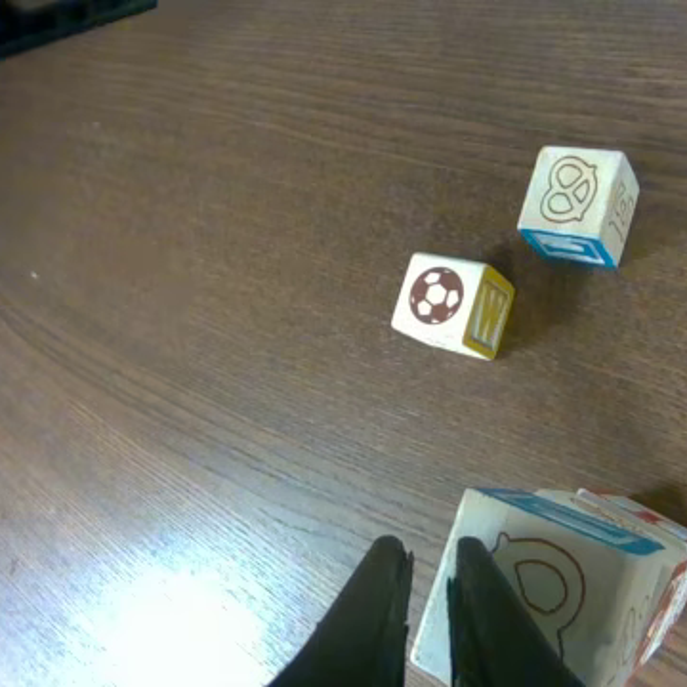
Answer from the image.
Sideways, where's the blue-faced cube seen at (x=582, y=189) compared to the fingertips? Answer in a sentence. Seen from the wrist camera, the blue-faced cube seen at (x=582, y=189) is offset from the fingertips by 5.0 cm right.
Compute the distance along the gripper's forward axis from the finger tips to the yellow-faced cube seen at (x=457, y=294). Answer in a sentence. Moving straight along its axis, the tool tip reaches the level of the yellow-faced cube seen at (x=457, y=294) after 13.2 cm.
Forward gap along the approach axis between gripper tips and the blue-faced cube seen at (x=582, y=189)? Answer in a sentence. Only counting the approach direction, the blue-faced cube seen at (x=582, y=189) is forward of the fingertip plane by 13.4 cm.
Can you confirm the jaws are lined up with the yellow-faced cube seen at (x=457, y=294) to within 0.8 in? Yep.
